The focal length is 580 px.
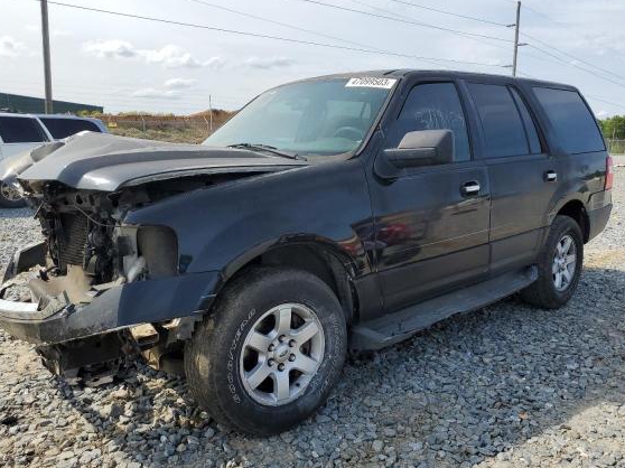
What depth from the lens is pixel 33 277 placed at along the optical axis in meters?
3.55

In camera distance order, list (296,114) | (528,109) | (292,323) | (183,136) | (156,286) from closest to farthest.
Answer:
(156,286) → (292,323) → (296,114) → (528,109) → (183,136)

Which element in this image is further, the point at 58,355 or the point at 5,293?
the point at 5,293

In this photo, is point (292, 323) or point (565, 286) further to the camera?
point (565, 286)

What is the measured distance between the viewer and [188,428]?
3107 mm

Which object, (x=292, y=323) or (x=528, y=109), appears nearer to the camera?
(x=292, y=323)

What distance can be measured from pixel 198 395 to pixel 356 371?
51.9 inches

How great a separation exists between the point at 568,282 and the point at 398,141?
2.69m

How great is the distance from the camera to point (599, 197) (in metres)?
5.68

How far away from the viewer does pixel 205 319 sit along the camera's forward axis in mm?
2822

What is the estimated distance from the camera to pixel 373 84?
3887mm

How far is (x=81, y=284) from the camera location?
3.03 meters

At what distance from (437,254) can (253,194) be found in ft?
4.76

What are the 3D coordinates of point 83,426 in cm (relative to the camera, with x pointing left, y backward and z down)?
(124, -315, 104)

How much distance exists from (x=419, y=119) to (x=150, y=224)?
2.01 m

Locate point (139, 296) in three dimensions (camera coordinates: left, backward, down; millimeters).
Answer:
(756, -2543, 272)

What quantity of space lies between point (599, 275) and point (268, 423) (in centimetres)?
494

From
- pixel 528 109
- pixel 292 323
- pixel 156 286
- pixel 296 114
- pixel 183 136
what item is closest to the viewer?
pixel 156 286

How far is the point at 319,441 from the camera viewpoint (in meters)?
3.01

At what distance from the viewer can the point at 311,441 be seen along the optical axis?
3.01 meters

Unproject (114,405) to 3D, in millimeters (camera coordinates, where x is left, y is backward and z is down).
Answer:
(1120, -3287, 974)

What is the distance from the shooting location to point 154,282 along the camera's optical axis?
2590 mm

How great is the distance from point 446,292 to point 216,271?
1.92 metres
